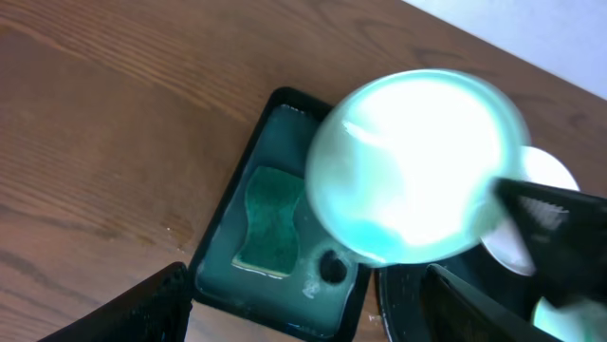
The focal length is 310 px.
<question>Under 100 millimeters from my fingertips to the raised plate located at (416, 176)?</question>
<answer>No.</answer>
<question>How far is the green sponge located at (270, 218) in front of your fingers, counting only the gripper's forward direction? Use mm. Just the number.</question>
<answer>229</answer>
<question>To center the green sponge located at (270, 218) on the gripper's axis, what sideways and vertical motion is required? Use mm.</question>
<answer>40 to the left / 137 down</answer>
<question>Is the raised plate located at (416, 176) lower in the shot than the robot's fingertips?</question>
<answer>No.</answer>
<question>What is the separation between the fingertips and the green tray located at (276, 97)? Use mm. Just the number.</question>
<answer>342</answer>
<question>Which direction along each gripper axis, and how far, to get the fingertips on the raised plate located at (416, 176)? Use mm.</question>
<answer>98 to the right / 50 down / 170 forward</answer>
